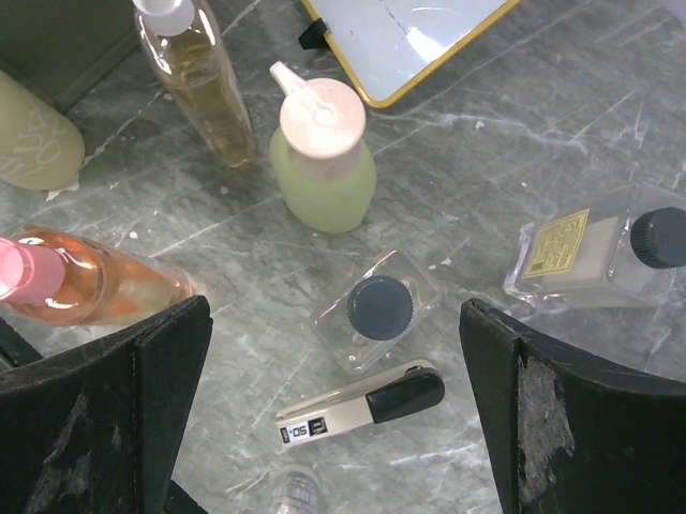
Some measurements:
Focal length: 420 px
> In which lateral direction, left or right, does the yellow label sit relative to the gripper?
right
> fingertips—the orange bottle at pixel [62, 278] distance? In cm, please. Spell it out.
sixteen centimetres
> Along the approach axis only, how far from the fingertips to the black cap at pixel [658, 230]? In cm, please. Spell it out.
eight centimetres
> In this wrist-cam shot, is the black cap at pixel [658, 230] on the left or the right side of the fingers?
right
